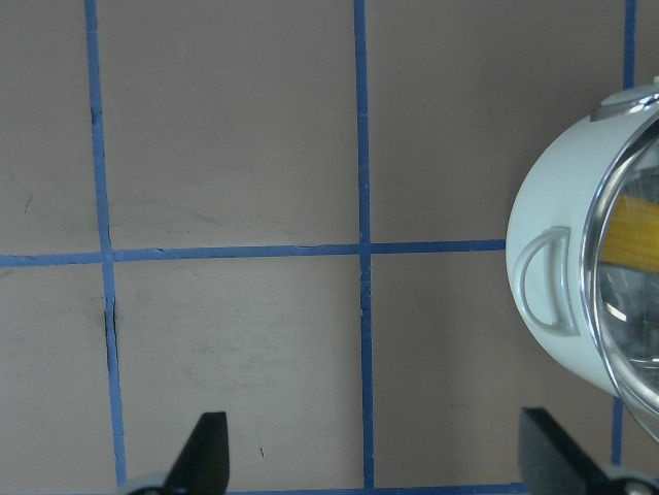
how far forward must the claw go to be level with the yellow corn
A: 0.12 metres B: 0.20 metres C: 0.31 metres D: 0.50 metres
=> B
Is the tool tip left of the yellow corn?
A: No B: Yes
=> B
in gripper-cam coordinates, is the yellow corn an up move or a down move?
A: down B: up
=> B
